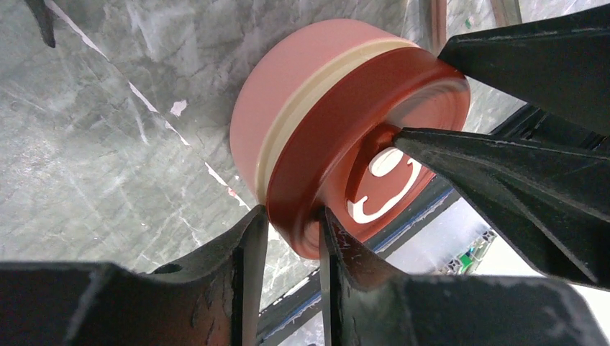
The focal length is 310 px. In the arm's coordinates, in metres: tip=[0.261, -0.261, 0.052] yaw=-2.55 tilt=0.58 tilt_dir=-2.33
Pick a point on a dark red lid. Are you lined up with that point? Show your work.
Dark red lid: at (338, 137)
Going straight down, the gripper lands at: (291, 211)
Gap right in the image: about 0.012 m
Gap up in the image: about 0.048 m
Image right, in the arm's axes = (cos(yaw), sin(yaw)) = (cos(-2.55), sin(-2.55)) = (-0.830, -0.558)
Image up, in the arm's axes = (-sin(yaw), cos(yaw)) = (0.558, -0.830)
Move = gap right * image right + gap up * image up = 0.012 * (-0.830, -0.558) + 0.048 * (0.558, -0.830) = (0.017, -0.047) m
New position = tip + move = (0.261, -0.261) + (0.017, -0.047) = (0.278, -0.308) m
Length of the move = sqrt(0.017^2 + (-0.047)^2) = 0.050 m
Lined up (within 0.02 m)? 0.050 >= 0.02, so no
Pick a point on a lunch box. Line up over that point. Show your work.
Lunch box: at (288, 78)
Going straight down, the gripper lands at: (291, 211)
Gap right in the image: about 0.012 m
Gap up in the image: about 0.056 m
Image right, in the arm's axes = (cos(yaw), sin(yaw)) = (cos(-2.55), sin(-2.55)) = (-0.830, -0.558)
Image up, in the arm's axes = (-sin(yaw), cos(yaw)) = (0.558, -0.830)
Move = gap right * image right + gap up * image up = 0.012 * (-0.830, -0.558) + 0.056 * (0.558, -0.830) = (0.021, -0.053) m
New position = tip + move = (0.261, -0.261) + (0.021, -0.053) = (0.282, -0.314) m
Length of the move = sqrt(0.021^2 + (-0.053)^2) = 0.057 m
Lined up already (within 0.02 m)? 0.057 >= 0.02, so no
